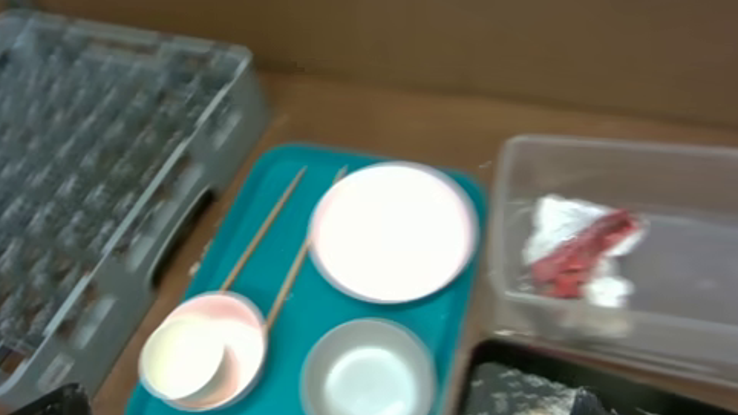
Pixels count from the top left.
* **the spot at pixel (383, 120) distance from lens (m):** 0.705
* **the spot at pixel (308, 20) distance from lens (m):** 0.692
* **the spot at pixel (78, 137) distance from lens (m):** 0.701
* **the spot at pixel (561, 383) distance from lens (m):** 0.474
